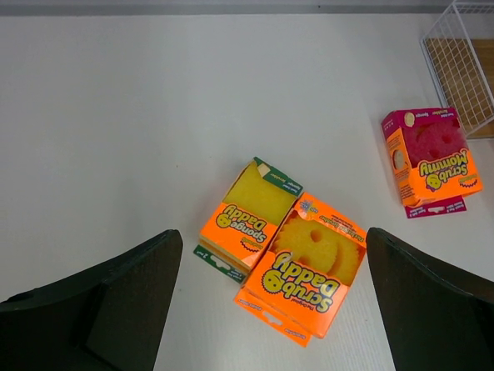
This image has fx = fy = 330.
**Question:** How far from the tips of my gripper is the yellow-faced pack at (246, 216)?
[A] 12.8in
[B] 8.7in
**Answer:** [B]

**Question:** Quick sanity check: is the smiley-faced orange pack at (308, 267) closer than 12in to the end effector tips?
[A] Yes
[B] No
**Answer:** [A]

